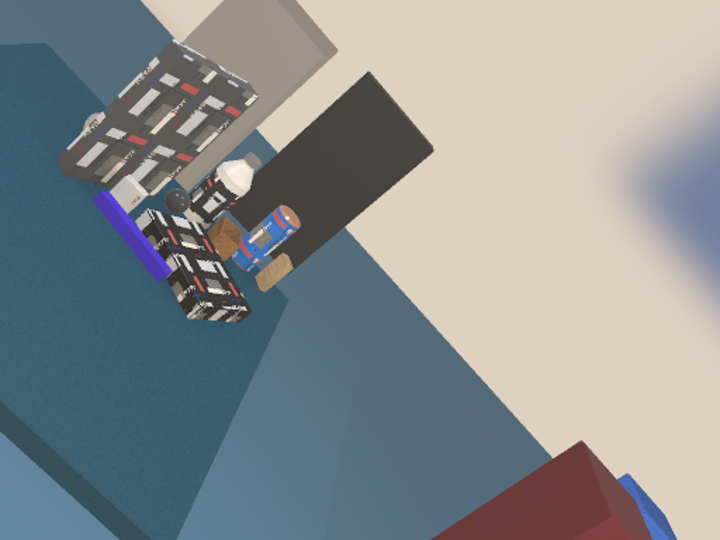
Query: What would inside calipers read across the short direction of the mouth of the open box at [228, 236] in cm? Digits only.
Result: 3.8
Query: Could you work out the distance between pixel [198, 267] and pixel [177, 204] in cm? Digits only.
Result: 15.7
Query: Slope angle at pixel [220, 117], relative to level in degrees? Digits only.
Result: 90
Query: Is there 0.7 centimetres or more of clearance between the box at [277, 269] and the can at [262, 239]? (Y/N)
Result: Y
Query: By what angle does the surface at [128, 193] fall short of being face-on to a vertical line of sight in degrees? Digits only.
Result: 89
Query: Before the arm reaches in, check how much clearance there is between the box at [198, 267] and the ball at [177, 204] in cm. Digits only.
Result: 3.1
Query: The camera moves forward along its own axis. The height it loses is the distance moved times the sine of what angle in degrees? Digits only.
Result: 16
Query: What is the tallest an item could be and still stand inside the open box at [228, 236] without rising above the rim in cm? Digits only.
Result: 4.0
